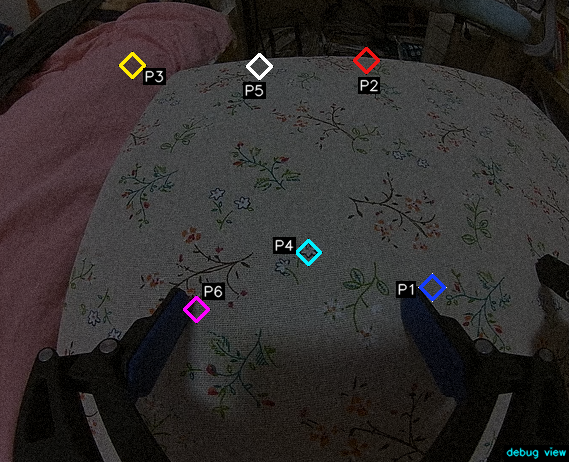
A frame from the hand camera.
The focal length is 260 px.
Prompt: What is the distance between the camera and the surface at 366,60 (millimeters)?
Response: Roughly 244 millimetres

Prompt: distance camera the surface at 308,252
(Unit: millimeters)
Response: Roughly 129 millimetres

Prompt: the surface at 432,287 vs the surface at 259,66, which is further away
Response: The surface at 259,66

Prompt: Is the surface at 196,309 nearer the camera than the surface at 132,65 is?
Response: Yes

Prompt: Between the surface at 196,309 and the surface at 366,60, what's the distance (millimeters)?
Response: Roughly 299 millimetres

